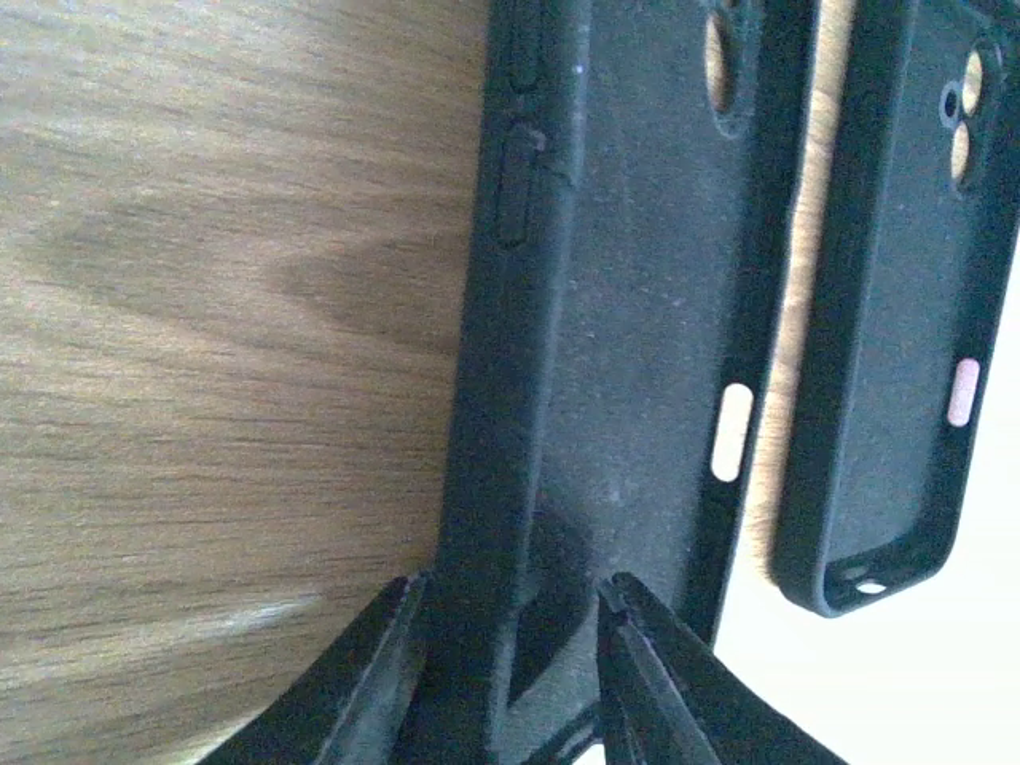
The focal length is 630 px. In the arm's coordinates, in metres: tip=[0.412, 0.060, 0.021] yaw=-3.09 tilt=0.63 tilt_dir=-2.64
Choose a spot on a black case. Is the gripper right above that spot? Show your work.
Black case: at (915, 255)
Where the gripper would land: (512, 613)
Offset right in the picture ~ 0.127 m
Offset up in the picture ~ 0.055 m
Picture right, in the arm's axes = (cos(yaw), sin(yaw)) = (cos(-3.09), sin(-3.09)) = (-0.999, -0.052)
Picture up, in the arm's axes = (-sin(yaw), cos(yaw)) = (0.052, -0.999)
Move = offset right * picture right + offset up * picture up = 0.127 * (-0.999, -0.052) + 0.055 * (0.052, -0.999) = (-0.124, -0.062) m
New position = tip + move = (0.412, 0.060) + (-0.124, -0.062) = (0.288, -0.002) m
Distance to move = sqrt((-0.124)**2 + (-0.062)**2) = 0.139 m
Lined up (within 0.02 m)? 0.139 >= 0.02, so no
